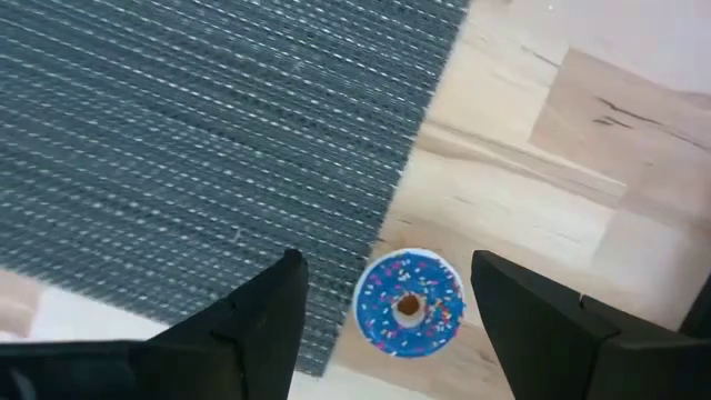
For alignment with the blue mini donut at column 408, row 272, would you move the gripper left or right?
right

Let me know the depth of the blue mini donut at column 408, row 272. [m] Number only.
0.153

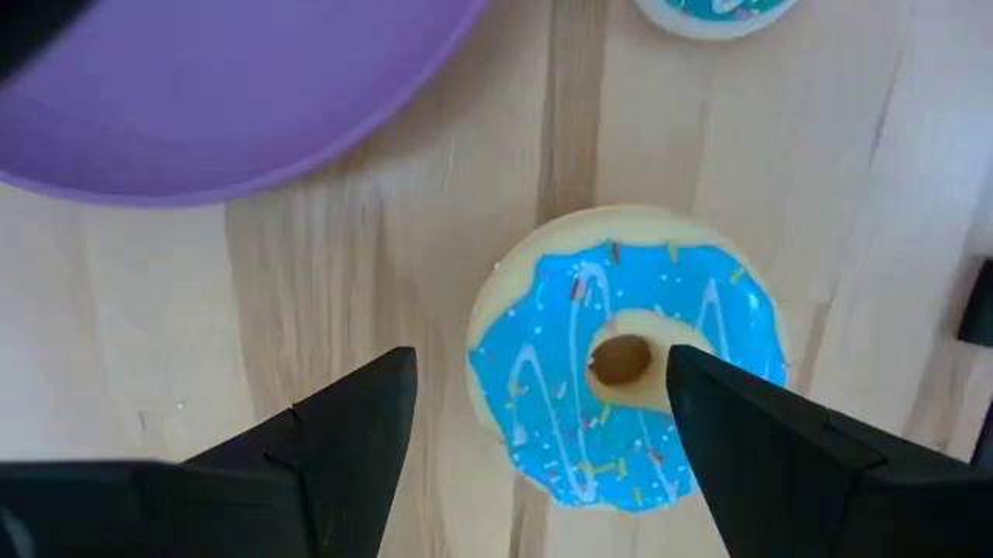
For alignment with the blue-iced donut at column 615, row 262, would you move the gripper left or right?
right

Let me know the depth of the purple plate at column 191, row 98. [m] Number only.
0.126

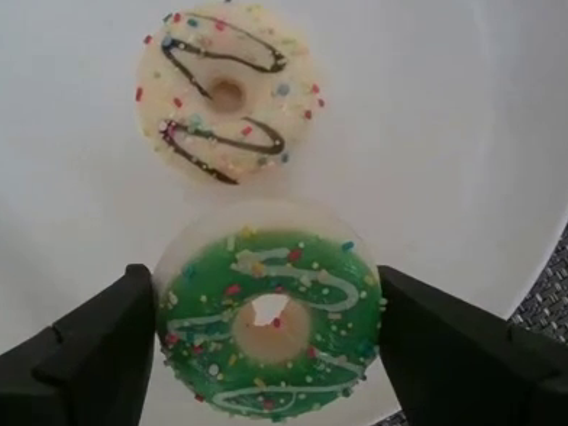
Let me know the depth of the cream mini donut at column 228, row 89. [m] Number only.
0.118

